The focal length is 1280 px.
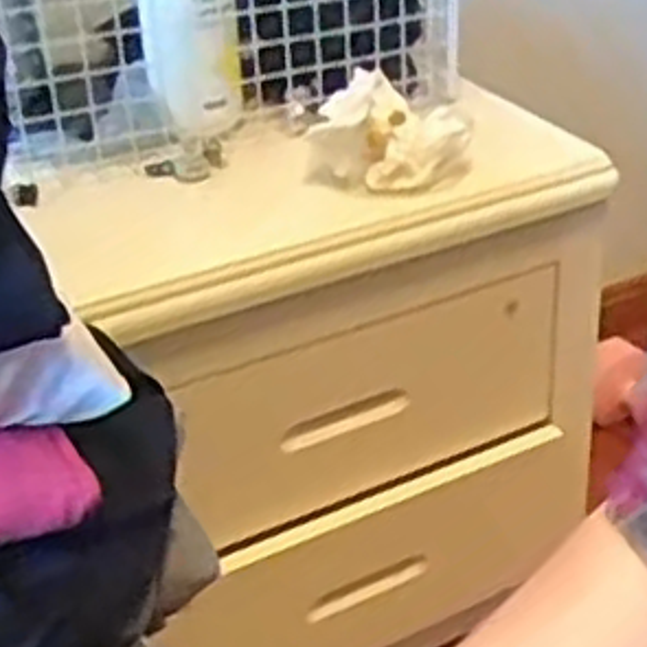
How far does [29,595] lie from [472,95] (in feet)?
2.26

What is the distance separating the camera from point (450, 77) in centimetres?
106.5

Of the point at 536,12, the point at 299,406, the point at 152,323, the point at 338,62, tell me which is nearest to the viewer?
the point at 152,323

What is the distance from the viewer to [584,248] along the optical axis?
3.272 feet

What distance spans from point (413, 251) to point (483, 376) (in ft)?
0.46

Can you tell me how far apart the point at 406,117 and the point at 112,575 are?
485mm

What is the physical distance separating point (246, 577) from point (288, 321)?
0.21m

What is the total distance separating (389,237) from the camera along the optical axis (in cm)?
90.1

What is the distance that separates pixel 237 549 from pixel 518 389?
0.844 feet

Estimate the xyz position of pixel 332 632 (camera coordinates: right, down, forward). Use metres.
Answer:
(0.007, 0.243, 1.005)

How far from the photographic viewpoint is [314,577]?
98.3cm

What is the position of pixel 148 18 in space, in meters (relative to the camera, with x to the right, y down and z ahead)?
(-0.125, -0.218, 0.933)

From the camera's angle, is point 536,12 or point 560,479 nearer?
point 560,479

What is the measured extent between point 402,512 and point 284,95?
0.34 m

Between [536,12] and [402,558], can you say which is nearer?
[402,558]

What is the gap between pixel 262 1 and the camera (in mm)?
956

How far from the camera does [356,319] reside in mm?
907

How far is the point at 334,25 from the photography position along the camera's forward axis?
99.1 centimetres

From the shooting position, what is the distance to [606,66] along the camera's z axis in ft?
4.64

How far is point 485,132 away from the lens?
35.91 inches

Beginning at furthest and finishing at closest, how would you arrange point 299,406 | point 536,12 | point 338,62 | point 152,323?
point 536,12 > point 338,62 > point 299,406 > point 152,323

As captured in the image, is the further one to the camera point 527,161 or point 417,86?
point 417,86

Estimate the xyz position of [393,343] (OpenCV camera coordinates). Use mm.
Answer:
(52, 15, 938)
